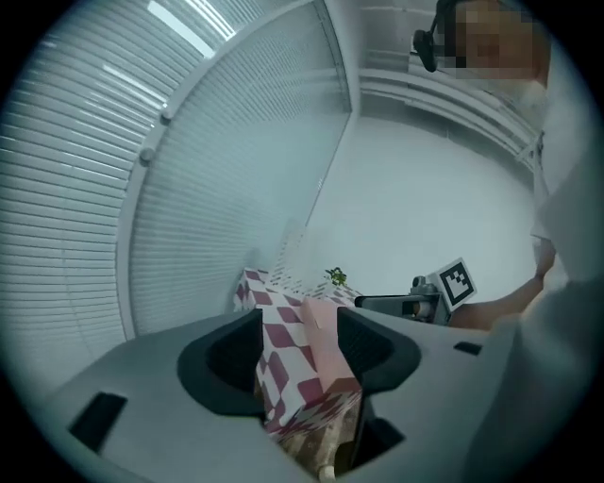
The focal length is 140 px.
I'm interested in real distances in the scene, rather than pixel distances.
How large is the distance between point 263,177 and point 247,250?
0.353 metres

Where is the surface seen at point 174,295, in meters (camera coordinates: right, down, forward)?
(-0.446, 0.192, 0.381)

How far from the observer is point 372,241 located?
3.539ft

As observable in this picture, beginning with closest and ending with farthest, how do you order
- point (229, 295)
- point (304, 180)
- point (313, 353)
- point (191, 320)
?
1. point (313, 353)
2. point (191, 320)
3. point (229, 295)
4. point (304, 180)

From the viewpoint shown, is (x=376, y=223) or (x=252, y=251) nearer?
(x=252, y=251)

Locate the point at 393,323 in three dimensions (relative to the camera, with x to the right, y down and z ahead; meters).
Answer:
(0.046, 0.042, 0.059)

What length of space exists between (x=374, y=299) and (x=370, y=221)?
1.056m

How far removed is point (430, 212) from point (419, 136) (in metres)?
0.893

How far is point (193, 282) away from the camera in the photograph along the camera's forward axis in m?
0.452

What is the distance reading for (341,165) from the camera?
124.4 cm

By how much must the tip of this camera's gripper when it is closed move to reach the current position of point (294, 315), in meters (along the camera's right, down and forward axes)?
(-0.032, 0.198, 0.337)

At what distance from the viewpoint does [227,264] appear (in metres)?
0.595

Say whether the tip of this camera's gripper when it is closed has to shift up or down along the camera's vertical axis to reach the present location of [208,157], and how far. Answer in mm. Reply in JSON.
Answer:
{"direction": "up", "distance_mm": 294}

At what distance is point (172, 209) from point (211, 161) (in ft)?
0.586

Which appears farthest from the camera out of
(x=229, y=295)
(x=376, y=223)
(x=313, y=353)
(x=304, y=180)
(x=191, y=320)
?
(x=376, y=223)

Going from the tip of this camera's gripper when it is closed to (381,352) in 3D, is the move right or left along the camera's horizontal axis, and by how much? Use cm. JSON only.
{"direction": "right", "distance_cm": 2.8}

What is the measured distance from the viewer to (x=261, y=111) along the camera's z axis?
0.395 meters

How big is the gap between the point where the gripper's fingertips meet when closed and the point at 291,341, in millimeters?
300

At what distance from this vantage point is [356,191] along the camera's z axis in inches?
46.49

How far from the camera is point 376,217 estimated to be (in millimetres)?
1094

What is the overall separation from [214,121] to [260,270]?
2.110 feet

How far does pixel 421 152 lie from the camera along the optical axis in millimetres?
1027

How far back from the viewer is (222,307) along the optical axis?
636mm

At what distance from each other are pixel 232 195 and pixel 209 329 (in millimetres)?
520

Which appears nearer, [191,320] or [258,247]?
[191,320]

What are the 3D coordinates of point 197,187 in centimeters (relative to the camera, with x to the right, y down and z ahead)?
(-30.4, -15.7, 34.7)

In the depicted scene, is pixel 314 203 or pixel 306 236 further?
pixel 314 203
